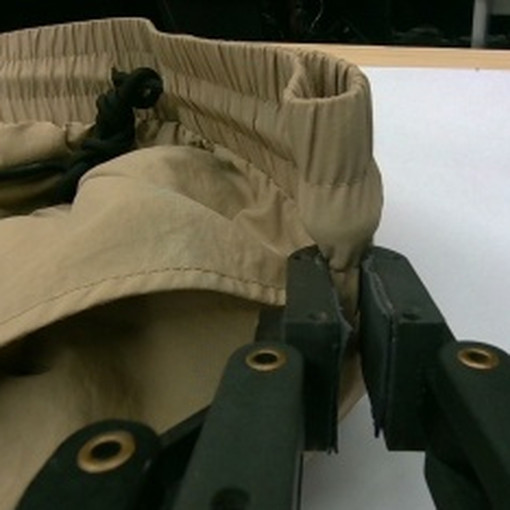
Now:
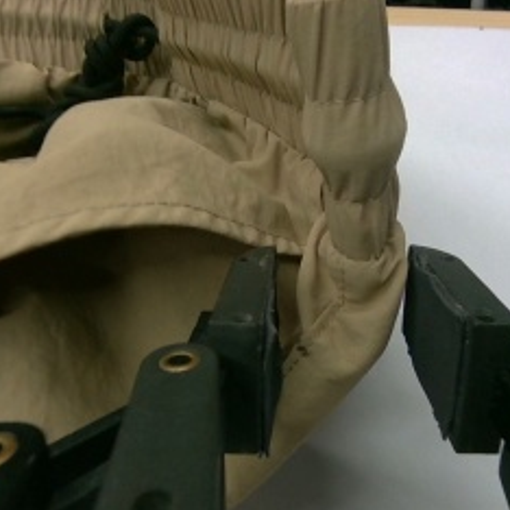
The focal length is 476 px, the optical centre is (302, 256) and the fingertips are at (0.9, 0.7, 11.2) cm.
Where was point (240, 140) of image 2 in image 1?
[246, 184]
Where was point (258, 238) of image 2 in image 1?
[261, 293]
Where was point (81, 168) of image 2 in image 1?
[106, 241]
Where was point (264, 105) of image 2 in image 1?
[264, 157]
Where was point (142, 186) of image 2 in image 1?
[159, 253]
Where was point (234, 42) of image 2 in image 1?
[233, 101]
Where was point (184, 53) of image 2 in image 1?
[188, 104]
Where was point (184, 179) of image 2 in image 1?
[195, 243]
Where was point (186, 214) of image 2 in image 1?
[197, 277]
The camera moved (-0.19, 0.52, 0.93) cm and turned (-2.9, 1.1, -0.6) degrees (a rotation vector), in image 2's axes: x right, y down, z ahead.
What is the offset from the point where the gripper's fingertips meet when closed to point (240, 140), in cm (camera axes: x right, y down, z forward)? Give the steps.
Same point in image 1: (246, 184)
Lens distortion: small
Corrected for the turn = (246, 184) rotated by (2.9, -1.1, 0.6) degrees = (237, 158)
Disparity in y = 158 - 140 = 18 px
Pixels from centre = 158 - 256 = -98 px
Depth = (focal length * move down - pixels from centre * move ahead) / disparity = (476 * 0.52 - (-98) * 0.93) / 18 = (247.52 - (-91.14)) / 18 = 338.66 / 18 = 18.8 cm
Right of the camera = (x - centre x) * depth / focal length = (240 - 302) * 18.8 / 476 = -2.4 cm
Down from the camera = (y - centre y) * depth / focal length = (140 - 256) * 18.8 / 476 = -4.6 cm
From the fingertips = (right, down, depth) - fingertips = (-2.4, -4.6, 18.8) - (0.9, 0.7, 11.2) = (-3.3, -5.3, 7.6) cm
Between the fingers? no
